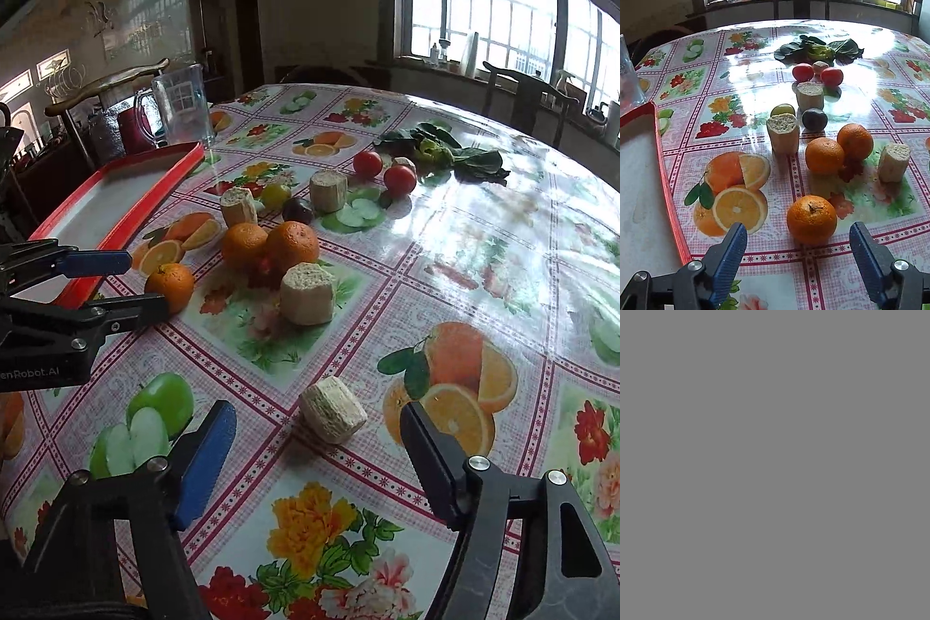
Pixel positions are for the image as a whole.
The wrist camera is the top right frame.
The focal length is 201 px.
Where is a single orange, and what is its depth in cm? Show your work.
Position in the image: (811, 219)
Edge pixels: (786, 218), (836, 222)
Apparent size = √((836 − 786)² + (222 − 218)²) = 50 px
Physical size ≈ 3.4 cm
Distance = focal length × physical size / apparent size = 201 × 3.4 / 50 = 13.7 cm
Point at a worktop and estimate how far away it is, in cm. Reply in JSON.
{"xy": [905, 67], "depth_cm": 33.9}
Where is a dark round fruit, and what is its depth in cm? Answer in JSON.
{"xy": [814, 119], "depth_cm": 20.4}
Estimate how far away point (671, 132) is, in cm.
22.2
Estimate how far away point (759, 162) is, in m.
0.19
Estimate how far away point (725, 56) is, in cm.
34.4
